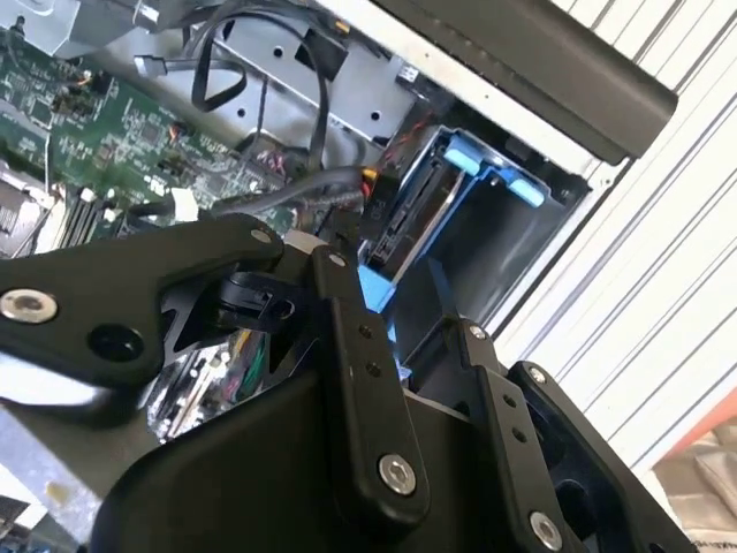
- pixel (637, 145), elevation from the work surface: 0.171 m
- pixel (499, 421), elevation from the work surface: 0.284 m
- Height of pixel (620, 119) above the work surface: 0.169 m
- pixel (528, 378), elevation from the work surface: 0.260 m
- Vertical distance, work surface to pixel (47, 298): 0.296 m
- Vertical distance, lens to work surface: 0.357 m
